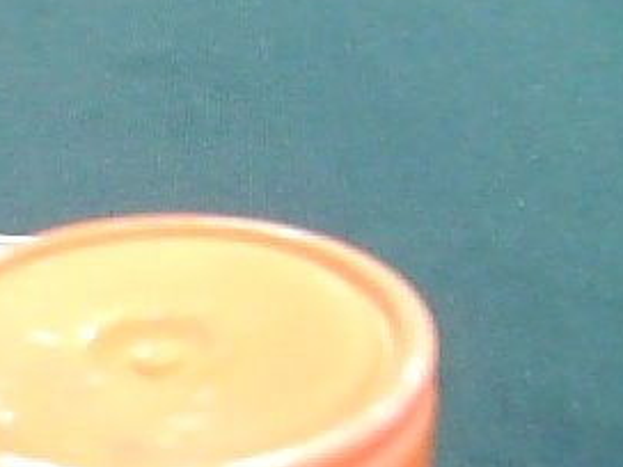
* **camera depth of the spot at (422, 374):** 8.2 cm
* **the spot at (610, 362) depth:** 49.9 cm
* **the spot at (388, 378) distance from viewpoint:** 8.1 cm
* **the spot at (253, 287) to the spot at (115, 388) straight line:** 1.7 cm
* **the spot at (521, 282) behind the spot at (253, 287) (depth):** 44.6 cm
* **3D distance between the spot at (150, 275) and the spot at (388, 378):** 2.5 cm
